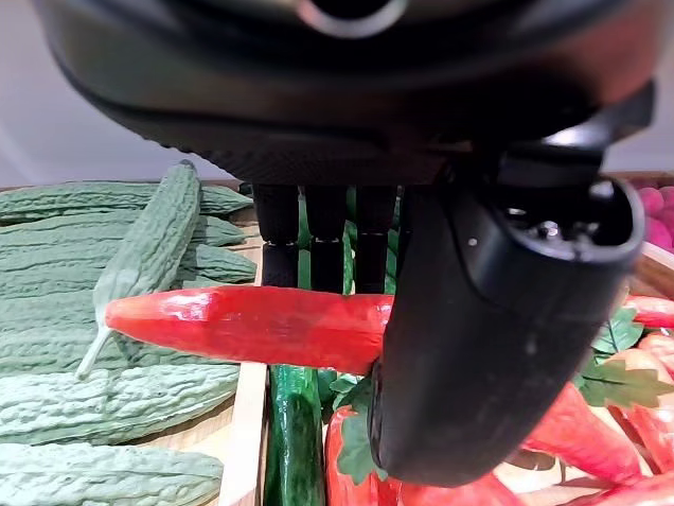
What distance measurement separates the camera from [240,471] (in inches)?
5.60

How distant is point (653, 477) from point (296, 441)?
6.98 inches

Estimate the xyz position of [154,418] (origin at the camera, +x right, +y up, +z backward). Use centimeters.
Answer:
(-10.3, -9.4, -18.5)

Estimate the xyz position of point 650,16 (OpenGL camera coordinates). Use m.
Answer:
(0.041, 0.031, -0.041)

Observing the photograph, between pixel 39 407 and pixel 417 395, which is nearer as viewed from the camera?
pixel 417 395

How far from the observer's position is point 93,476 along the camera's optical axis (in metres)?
0.153

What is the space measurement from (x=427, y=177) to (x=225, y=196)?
40.8 cm

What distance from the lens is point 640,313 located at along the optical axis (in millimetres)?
229

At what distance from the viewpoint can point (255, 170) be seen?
0.083 m

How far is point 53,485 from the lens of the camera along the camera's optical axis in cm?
14.8

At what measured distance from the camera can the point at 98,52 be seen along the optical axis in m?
0.049

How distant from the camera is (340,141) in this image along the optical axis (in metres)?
0.061

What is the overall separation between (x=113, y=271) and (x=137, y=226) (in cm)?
7.9

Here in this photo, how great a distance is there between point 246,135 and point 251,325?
0.232 ft

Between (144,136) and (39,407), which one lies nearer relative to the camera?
(144,136)

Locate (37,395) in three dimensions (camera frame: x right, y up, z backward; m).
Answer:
(-0.163, -0.078, -0.181)

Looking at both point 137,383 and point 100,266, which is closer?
point 137,383

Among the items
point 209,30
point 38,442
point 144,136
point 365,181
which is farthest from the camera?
point 38,442

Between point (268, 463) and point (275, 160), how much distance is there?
0.480 ft

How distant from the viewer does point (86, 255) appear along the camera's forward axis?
0.329 m

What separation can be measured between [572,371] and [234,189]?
50.1 centimetres

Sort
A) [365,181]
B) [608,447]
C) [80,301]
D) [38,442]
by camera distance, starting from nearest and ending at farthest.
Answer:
1. [365,181]
2. [608,447]
3. [38,442]
4. [80,301]

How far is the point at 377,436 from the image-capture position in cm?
9.0
